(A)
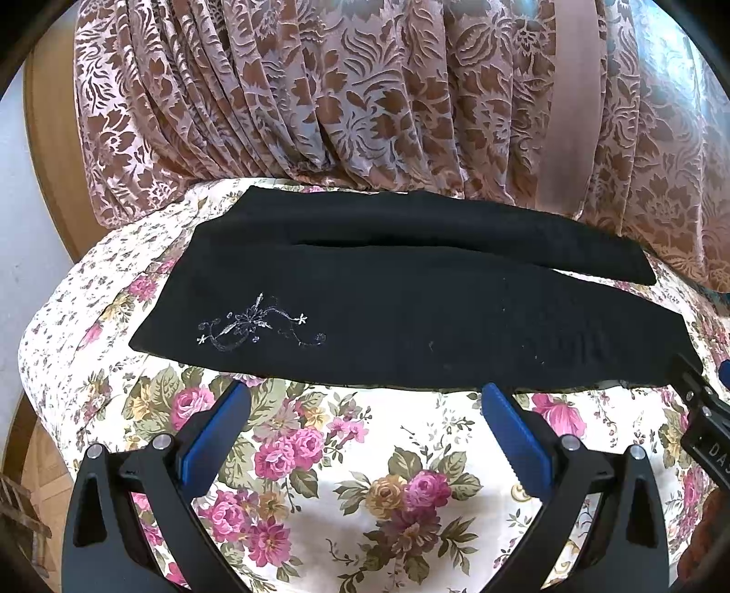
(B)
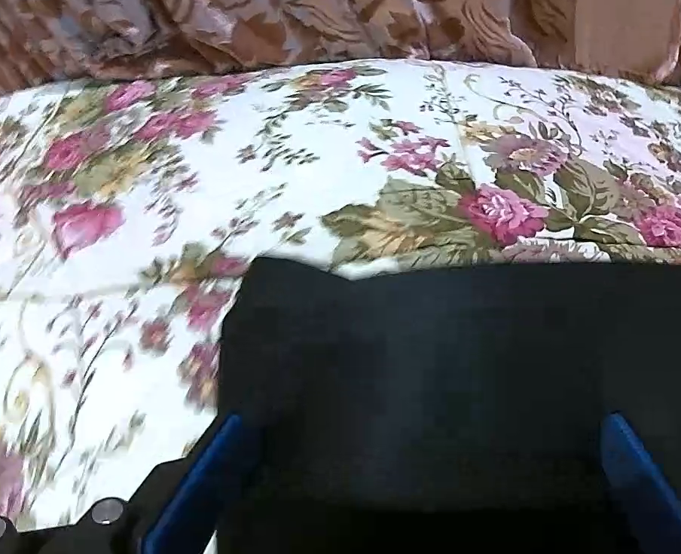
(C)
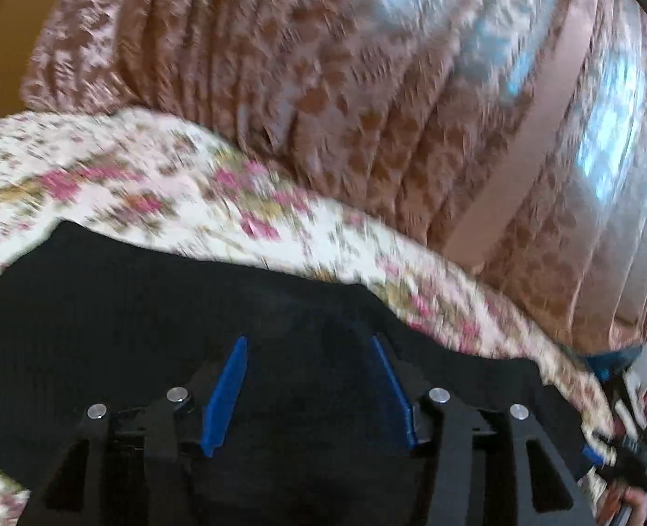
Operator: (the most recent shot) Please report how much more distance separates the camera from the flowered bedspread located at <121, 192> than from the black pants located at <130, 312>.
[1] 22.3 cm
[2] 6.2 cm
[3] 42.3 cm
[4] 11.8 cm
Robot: [4] 11.8 cm
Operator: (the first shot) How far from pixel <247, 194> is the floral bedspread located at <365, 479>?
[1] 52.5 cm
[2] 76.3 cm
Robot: [1] 52.5 cm
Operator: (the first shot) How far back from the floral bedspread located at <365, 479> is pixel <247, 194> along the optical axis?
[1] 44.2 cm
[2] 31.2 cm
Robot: [2] 31.2 cm
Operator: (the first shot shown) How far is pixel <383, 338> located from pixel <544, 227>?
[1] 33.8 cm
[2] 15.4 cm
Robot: [1] 33.8 cm
